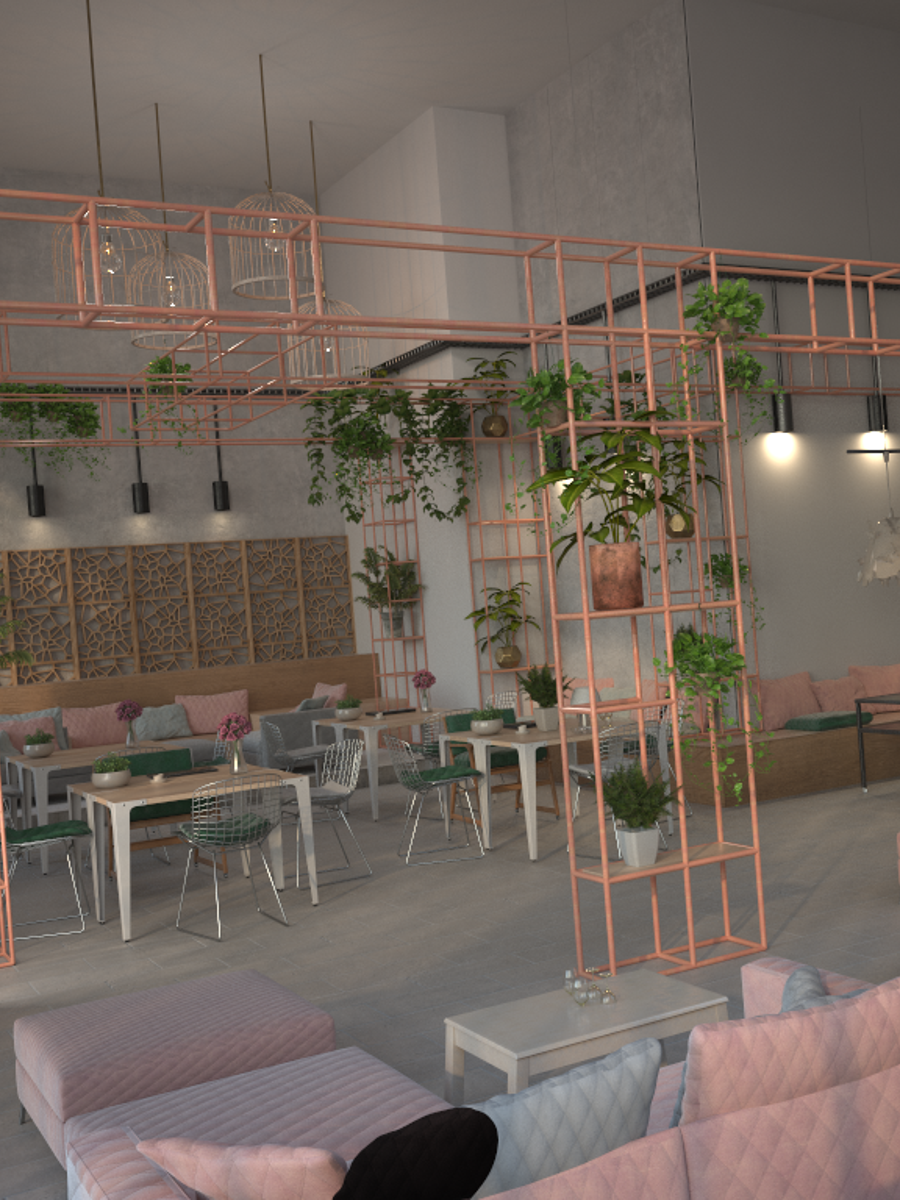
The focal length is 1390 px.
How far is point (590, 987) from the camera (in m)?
4.748
